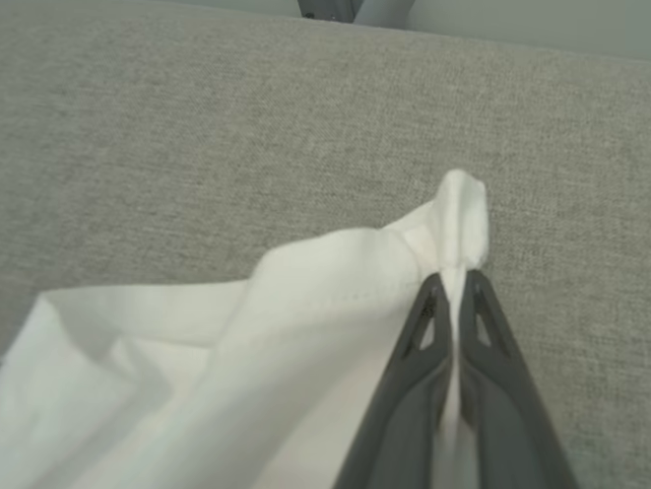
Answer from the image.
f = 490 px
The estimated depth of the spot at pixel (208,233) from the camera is 0.144 meters.
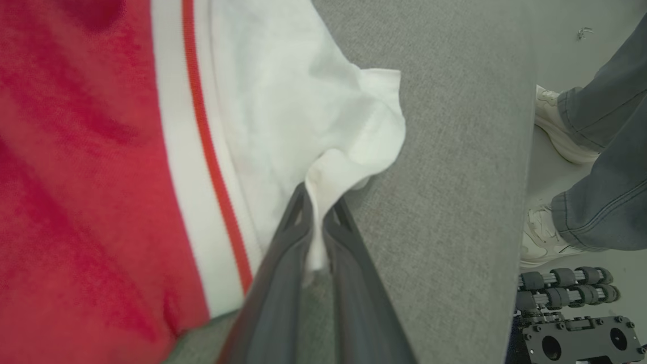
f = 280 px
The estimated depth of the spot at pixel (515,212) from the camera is 0.163 meters.
